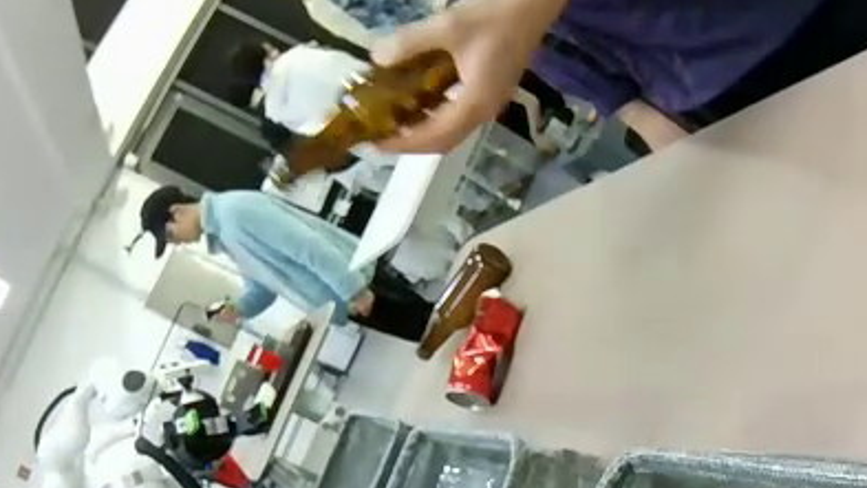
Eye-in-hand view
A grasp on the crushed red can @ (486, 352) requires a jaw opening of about 0.056 metres.
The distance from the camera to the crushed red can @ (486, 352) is 0.830 metres.
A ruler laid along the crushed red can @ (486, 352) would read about 0.122 metres.
